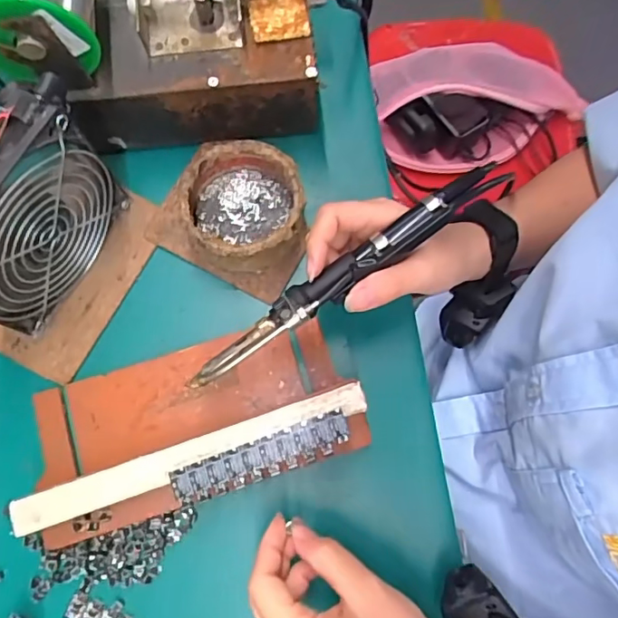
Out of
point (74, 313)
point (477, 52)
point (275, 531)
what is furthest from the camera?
point (477, 52)

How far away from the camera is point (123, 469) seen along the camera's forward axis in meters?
0.326

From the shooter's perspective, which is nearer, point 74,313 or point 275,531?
point 275,531

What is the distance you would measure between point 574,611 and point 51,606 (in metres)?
0.349

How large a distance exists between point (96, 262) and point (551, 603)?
407 millimetres

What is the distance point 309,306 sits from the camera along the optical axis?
31.0 cm

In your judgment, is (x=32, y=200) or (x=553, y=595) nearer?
(x=32, y=200)

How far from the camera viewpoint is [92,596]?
342mm

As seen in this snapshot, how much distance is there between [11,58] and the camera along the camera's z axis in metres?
0.314

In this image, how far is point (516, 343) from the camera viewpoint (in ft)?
1.195

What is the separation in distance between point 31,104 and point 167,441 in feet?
0.708

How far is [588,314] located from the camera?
29.6cm

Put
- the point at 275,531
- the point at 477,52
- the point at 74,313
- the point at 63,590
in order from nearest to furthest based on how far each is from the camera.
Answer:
1. the point at 275,531
2. the point at 63,590
3. the point at 74,313
4. the point at 477,52

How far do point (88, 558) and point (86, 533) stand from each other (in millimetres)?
16

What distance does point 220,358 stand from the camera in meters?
0.327

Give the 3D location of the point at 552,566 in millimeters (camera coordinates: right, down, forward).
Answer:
(175, 186, 390)

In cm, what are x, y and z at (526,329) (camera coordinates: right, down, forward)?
(14.2, 1.3, 35.4)

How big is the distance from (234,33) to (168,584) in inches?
14.06

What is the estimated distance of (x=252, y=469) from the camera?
12.66 inches

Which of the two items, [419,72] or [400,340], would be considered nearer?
[400,340]

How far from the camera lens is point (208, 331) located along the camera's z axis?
378 millimetres

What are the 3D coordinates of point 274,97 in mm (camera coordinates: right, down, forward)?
(-24, -144, 368)

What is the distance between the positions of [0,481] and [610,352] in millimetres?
379
